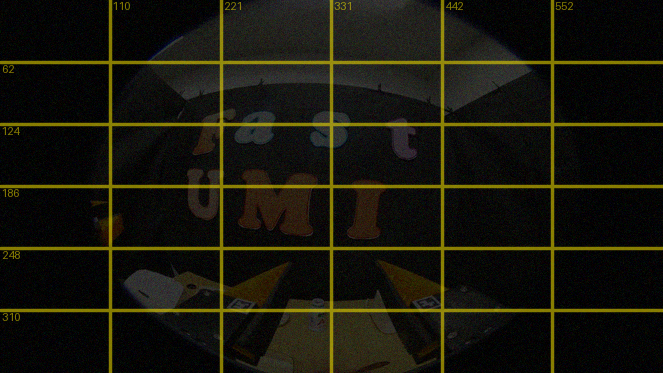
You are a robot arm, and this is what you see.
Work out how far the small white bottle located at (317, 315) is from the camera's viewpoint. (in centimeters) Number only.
35.9
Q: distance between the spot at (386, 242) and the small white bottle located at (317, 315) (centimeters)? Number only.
49.4
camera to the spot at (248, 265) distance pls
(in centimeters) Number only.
67.6
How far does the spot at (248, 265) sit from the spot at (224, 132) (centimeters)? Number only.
81.9
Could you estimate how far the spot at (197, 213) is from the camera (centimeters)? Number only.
67.5
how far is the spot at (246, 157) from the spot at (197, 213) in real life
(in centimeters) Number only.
46.3
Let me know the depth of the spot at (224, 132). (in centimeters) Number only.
73.9
